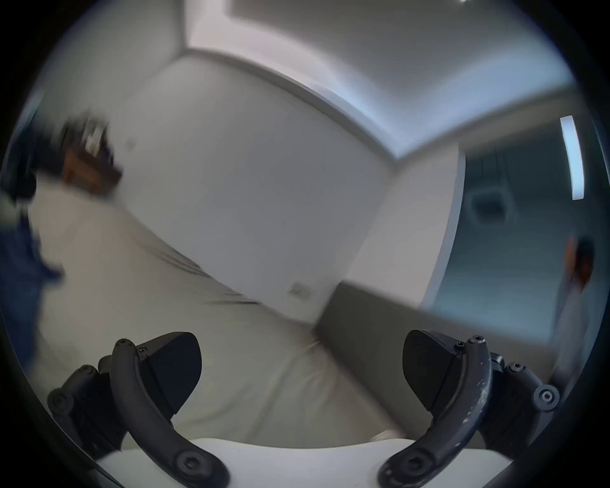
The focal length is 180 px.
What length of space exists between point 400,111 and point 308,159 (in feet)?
3.72

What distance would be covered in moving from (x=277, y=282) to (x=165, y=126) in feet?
6.06

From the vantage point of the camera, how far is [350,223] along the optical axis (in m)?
1.56

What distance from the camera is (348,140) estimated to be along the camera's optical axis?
5.194 feet

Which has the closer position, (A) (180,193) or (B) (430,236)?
(B) (430,236)

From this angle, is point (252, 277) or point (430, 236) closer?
point (430, 236)

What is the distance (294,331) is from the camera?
42.70 inches

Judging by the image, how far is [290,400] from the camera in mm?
422

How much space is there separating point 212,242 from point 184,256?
0.26 meters

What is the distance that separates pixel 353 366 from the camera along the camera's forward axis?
79.0 cm

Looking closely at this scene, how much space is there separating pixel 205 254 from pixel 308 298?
2.989 ft

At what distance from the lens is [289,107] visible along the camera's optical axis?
143.5 centimetres

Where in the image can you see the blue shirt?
(19,274)

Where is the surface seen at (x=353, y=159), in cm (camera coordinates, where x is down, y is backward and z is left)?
(-83.2, -158.9, -46.9)

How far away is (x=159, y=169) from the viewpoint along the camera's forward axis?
114.6 centimetres

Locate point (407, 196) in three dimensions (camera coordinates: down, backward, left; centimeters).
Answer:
(-38.8, -128.2, -82.9)

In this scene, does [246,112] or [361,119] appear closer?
[246,112]

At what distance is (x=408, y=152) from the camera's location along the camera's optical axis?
58.71 inches
